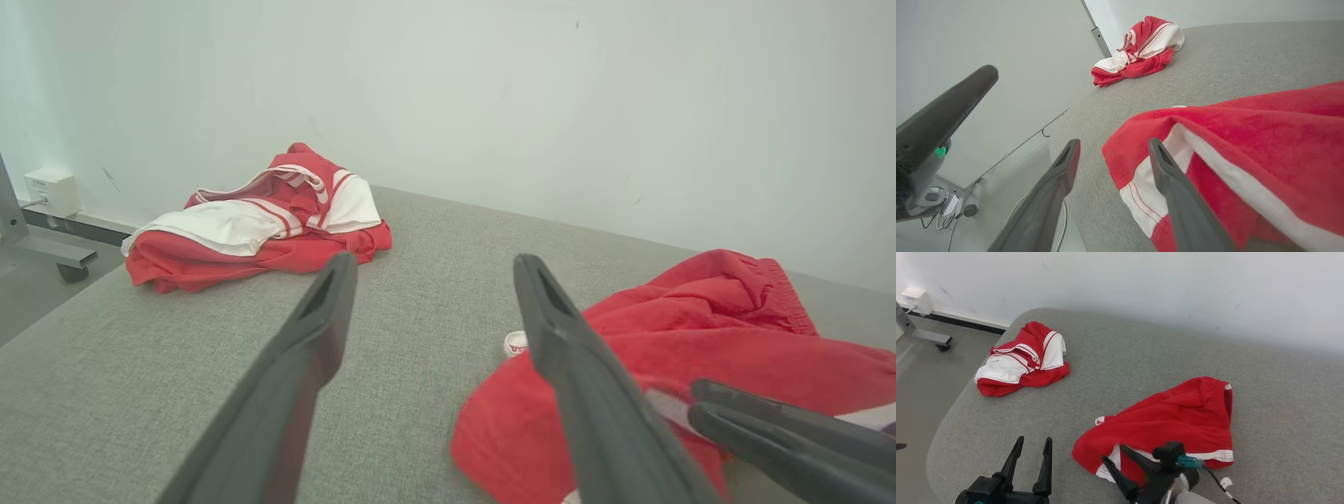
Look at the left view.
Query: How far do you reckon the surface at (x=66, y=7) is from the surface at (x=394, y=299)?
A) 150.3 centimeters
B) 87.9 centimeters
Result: B
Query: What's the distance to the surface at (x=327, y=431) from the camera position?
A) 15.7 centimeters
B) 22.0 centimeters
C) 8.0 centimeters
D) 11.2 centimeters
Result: B
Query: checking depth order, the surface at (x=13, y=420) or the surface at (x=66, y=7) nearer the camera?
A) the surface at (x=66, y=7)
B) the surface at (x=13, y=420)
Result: B
